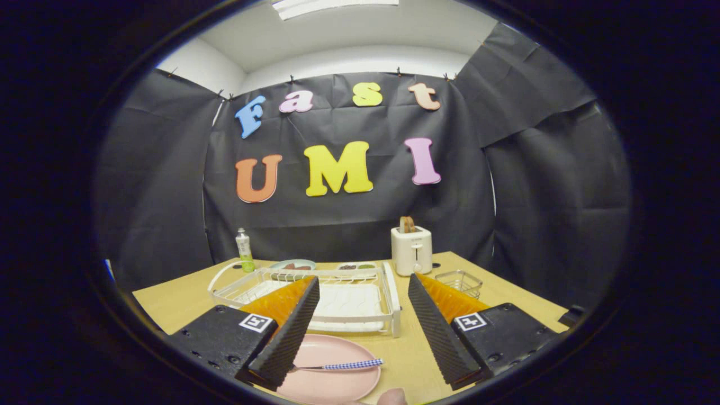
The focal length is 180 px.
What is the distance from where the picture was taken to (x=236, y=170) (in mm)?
860

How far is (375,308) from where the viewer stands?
1.135 feet

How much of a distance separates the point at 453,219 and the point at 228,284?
3.622 ft

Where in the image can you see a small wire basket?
(460,282)

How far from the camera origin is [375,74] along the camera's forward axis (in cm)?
96.0

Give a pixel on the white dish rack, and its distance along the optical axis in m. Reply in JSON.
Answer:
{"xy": [360, 298], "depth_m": 0.400}

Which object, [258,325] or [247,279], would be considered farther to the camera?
[247,279]

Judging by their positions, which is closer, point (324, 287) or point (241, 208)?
point (324, 287)

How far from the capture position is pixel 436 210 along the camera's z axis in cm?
91.8

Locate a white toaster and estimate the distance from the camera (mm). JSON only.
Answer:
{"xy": [412, 250], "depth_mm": 542}

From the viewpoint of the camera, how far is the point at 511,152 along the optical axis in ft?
2.178

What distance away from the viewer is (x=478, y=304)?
79 millimetres

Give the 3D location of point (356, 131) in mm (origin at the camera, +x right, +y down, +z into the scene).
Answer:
(-47, -478, 934)

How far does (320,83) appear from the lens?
0.915 meters

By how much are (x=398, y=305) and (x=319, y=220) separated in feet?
2.322

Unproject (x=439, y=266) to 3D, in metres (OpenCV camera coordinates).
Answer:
(0.271, 0.252, 0.594)

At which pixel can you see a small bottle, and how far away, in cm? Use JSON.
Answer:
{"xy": [244, 250], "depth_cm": 58.5}

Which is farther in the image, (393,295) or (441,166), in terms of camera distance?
(441,166)

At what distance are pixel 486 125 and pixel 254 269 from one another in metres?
1.485

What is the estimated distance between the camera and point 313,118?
0.908 m

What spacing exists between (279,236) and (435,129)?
1123 millimetres

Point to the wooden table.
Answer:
(169,306)

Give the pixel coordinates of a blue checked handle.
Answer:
(340, 366)
